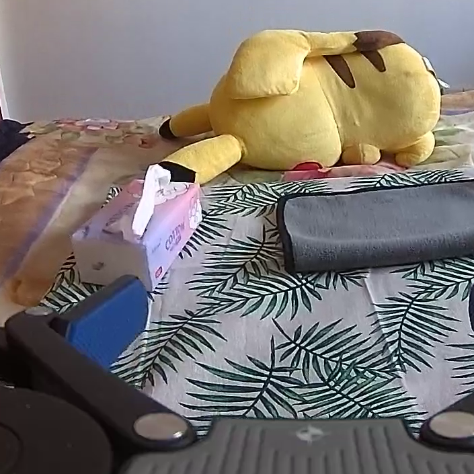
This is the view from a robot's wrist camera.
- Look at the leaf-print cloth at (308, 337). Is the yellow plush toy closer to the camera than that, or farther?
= farther
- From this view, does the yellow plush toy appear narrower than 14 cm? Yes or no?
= no
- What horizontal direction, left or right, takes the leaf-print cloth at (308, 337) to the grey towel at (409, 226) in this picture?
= right
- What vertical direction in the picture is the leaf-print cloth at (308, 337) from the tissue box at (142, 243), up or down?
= down
